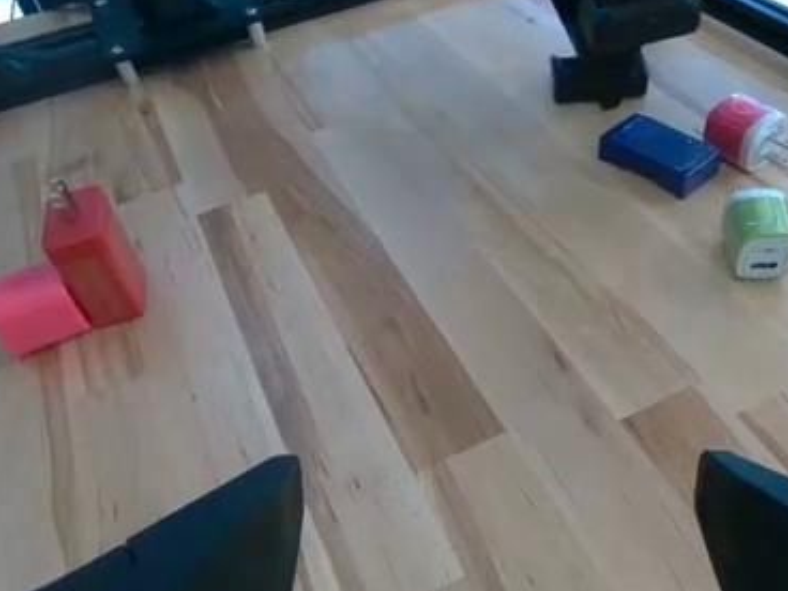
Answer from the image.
Would a leftward sideways sweep of the gripper, in the camera's view, be the direction that could clip the red block at (88, 249)?
=> Yes.
Dragging the mouse pointer from the red block at (88, 249) to the blue block at (641, 146) in this image, which way would it move, left or right?
=> Right.
The blue block at (641, 146) would fall on which page of a book spread, right or left, if the image is printed mirrored?
=> Left.
